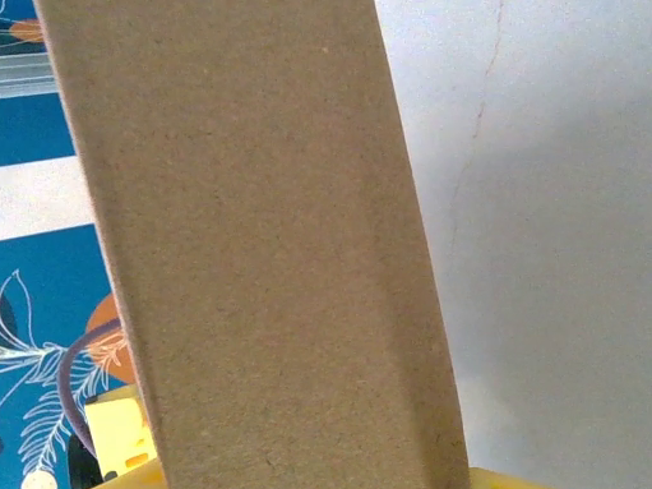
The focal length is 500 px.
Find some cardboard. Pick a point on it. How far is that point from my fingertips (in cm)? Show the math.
Where the fingertips would meet: pixel (345, 483), depth ≈ 9.4 cm
Cardboard: pixel (236, 121), depth ≈ 6.7 cm
Ahead = object depth − fingertip depth = 6.7 − 9.4 = -2.7 cm
Right of the fingertips ≈ -1.5 cm
Down from the fingertips ≈ -5.8 cm
Straight-line distance = √(ahead² + right² + down²) = √((-2.7)² + (-1.5)² + (-5.8)²) = 6.6 cm
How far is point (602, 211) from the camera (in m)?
0.18
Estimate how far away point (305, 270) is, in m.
0.07
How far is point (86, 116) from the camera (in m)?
0.06
